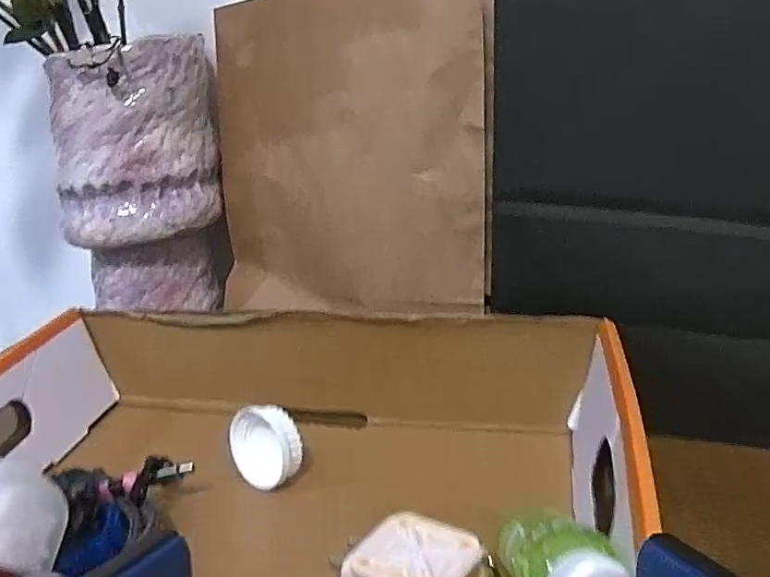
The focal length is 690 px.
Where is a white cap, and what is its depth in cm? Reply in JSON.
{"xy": [268, 446], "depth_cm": 34.2}
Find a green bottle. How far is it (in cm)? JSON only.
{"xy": [554, 564], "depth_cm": 20.0}
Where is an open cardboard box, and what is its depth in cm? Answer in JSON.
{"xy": [342, 375], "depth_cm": 39.7}
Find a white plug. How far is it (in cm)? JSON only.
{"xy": [411, 573], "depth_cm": 23.9}
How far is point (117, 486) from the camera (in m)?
0.306
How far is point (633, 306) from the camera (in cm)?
36.4
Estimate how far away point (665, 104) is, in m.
0.318
